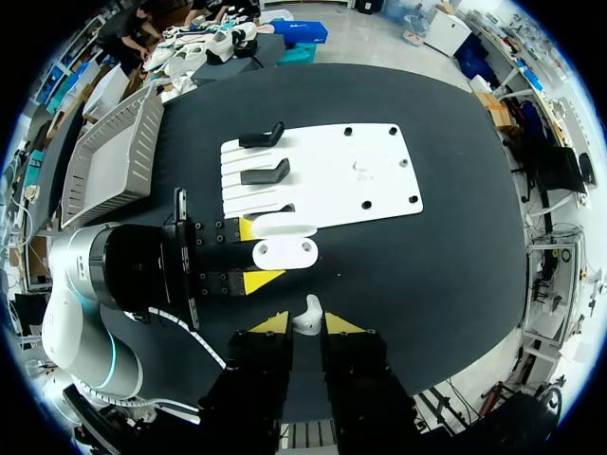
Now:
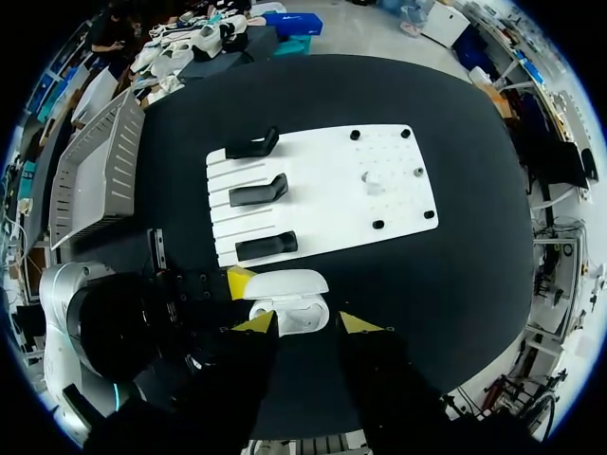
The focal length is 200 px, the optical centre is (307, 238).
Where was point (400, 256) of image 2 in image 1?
[387, 235]
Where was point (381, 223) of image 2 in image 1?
[369, 203]
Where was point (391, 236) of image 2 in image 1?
[378, 217]
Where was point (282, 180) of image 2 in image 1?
[285, 163]
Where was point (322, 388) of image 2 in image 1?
[316, 362]
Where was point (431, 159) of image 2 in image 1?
[417, 153]
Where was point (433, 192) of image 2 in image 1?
[418, 181]
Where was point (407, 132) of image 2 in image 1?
[394, 129]
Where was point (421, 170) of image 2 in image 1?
[406, 161]
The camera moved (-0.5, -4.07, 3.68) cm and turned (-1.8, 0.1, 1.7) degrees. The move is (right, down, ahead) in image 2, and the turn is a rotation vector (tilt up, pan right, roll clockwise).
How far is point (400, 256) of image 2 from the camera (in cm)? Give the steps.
Same point in image 1: (387, 235)
Lens distortion: too large to triangulate
Depth ≈ 24.5 cm
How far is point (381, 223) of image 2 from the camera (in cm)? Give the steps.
Same point in image 1: (369, 203)
Lens distortion: small
Corrected for the turn = (369, 203) rotated by (1.8, -0.1, -1.7) degrees = (368, 195)
Disparity in y = 195 − 223 = -28 px
Pixels from centre = 195 − 238 = -43 px
Depth = (focal length × move down − pixels from centre × move ahead) / disparity = (200 × (-4.07) − (-43) × 3.68) / (-28) = (-814 − (-158.24)) / (-28) = -655.76 / (-28) = 23.4 cm
